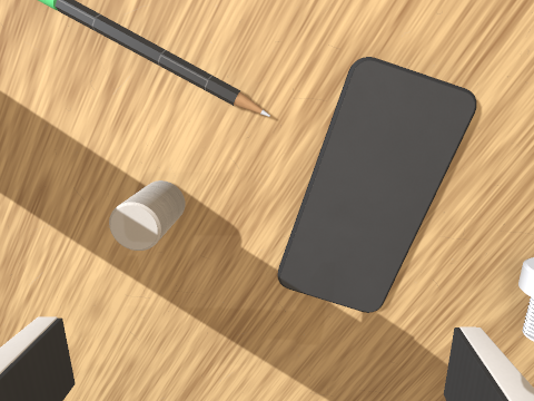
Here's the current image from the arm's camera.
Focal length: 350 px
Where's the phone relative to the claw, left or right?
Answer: Right.
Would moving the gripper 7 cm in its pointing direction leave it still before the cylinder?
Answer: Yes.
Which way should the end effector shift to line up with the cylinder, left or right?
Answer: Left.
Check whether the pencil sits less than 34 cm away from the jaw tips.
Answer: Yes.
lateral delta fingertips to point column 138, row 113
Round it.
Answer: 8 cm to the left.
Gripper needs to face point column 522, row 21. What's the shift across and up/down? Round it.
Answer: 13 cm to the right / 10 cm up.
